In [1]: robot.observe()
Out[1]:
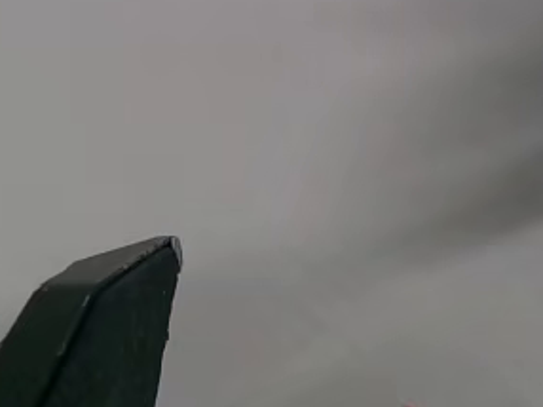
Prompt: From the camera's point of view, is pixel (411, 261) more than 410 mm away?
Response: Nope.

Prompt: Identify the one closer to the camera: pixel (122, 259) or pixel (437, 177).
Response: Pixel (122, 259).

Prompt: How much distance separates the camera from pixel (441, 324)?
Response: 190 mm.

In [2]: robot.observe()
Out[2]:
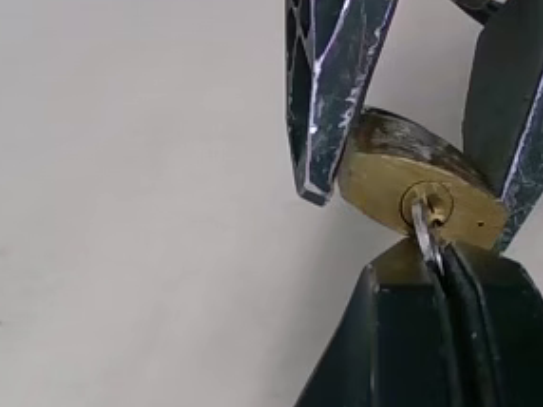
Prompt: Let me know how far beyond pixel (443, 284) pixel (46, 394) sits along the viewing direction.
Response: 187 mm.

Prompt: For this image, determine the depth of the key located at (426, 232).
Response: 90 mm.

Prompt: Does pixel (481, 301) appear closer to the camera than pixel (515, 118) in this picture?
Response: Yep.

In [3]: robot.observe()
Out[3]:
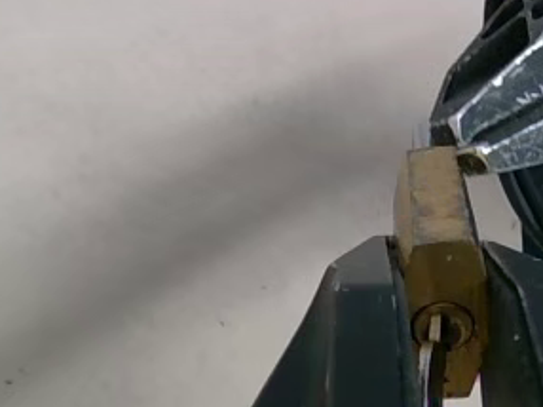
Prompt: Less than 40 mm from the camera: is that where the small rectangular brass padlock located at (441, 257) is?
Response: Nope.

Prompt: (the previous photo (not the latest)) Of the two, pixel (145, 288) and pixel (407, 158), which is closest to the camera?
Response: Pixel (407, 158).

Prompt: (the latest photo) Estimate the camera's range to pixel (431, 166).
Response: 103 mm.

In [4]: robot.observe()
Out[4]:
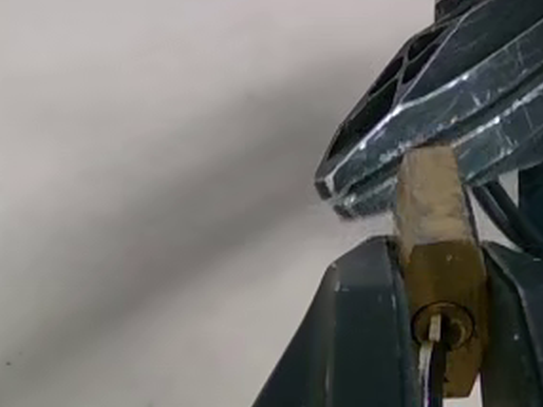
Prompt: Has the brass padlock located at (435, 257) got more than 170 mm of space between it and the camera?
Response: Nope.

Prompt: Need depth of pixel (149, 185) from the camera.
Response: 257 mm.

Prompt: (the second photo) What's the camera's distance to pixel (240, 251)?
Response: 299 mm.

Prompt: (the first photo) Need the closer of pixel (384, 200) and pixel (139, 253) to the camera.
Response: Pixel (139, 253).

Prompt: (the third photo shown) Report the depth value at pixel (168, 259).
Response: 235 mm.

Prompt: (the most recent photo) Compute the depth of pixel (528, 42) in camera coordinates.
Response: 138 mm.

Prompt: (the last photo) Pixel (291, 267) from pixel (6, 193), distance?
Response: 97 mm.

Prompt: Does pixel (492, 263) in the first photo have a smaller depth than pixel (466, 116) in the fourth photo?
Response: Nope.

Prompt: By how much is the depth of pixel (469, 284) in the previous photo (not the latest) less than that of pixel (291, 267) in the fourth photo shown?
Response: 182 mm.

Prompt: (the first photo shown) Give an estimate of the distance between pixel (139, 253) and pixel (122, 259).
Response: 3 mm.

